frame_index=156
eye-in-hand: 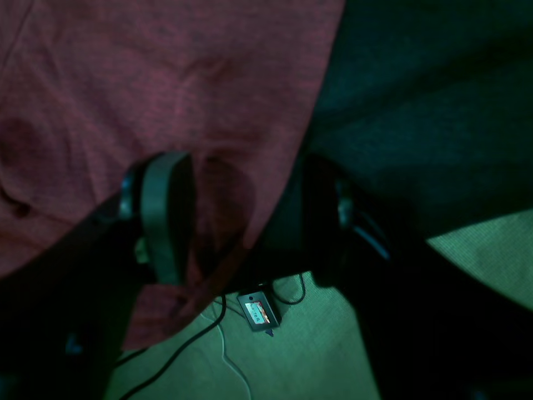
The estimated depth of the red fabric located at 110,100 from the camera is 0.114 m.
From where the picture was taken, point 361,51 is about 0.102 m away.
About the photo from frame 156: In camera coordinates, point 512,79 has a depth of 0.096 m.
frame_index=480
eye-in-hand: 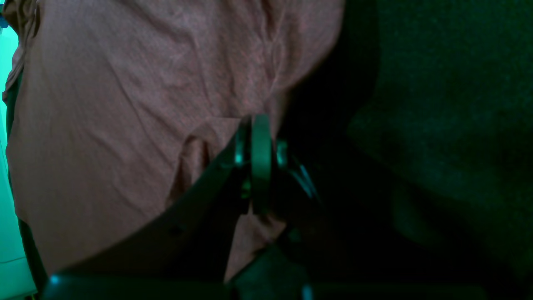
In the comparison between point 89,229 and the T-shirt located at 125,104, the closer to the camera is the T-shirt located at 125,104.
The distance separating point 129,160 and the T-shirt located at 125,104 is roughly 0.053 m.
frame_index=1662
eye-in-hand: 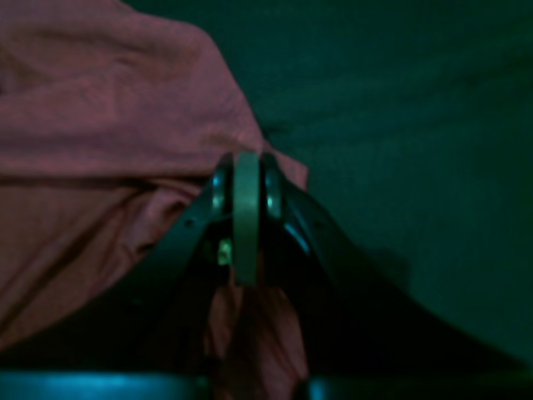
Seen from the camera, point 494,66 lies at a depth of 0.144 m.
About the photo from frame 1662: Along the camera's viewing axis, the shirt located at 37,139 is 0.143 m out.
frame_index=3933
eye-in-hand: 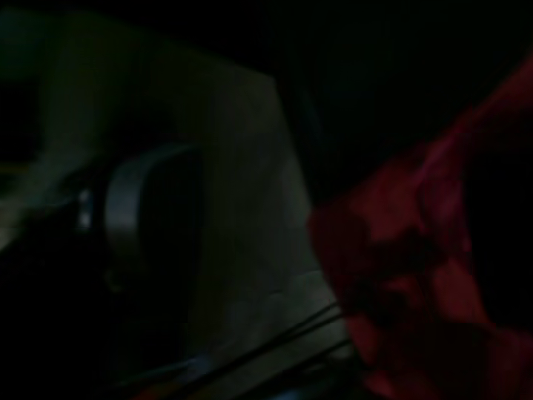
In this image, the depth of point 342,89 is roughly 0.221 m.
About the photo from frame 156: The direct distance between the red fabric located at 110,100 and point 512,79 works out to 0.136 m.
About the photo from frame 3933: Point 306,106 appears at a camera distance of 0.243 m.
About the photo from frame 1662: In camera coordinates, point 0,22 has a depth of 0.151 m.
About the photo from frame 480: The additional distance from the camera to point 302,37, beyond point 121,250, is 0.051 m.
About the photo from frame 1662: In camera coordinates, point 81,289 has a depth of 0.142 m.
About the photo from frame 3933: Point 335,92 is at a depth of 0.225 m.
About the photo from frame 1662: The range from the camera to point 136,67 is 0.147 m.
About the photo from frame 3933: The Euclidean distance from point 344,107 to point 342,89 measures 0.010 m.
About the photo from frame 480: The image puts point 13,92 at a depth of 0.431 m.
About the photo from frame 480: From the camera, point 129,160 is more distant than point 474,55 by 0.141 m.
